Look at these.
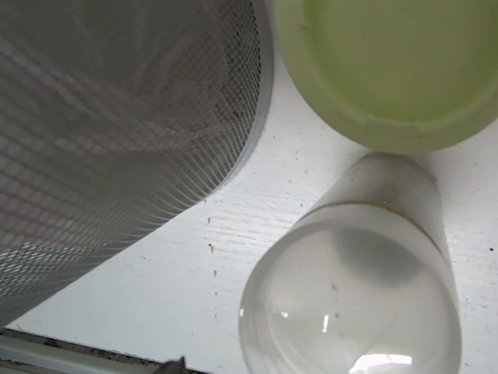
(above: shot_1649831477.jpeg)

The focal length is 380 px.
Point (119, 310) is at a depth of 31.9 centimetres.
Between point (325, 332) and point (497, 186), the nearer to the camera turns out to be point (325, 332).
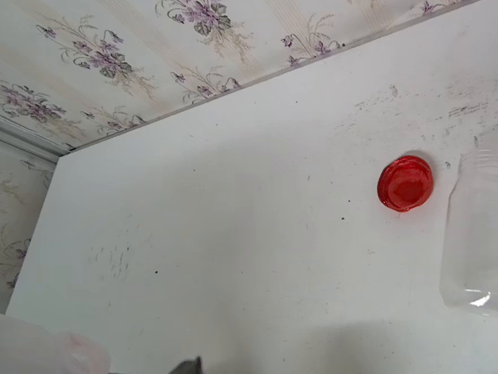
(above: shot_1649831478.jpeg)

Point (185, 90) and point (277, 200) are 33.0 centimetres apart.
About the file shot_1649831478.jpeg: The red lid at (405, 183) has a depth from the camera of 40.8 centimetres.
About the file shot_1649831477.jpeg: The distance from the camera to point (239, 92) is 19.7 centimetres.
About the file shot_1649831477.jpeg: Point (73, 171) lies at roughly 13.8 centimetres from the camera.
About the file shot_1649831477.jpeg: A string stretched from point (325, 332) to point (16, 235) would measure 9.1 centimetres.
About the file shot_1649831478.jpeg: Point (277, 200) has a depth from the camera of 53.0 centimetres.
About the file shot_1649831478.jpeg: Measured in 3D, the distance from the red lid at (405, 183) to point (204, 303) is 30.3 centimetres.
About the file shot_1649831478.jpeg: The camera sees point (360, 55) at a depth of 53.0 centimetres.
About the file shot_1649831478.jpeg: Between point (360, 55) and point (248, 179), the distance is 23.6 centimetres.
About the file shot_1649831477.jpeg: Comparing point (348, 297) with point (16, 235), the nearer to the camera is point (348, 297).
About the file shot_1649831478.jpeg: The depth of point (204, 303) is 54.6 centimetres.
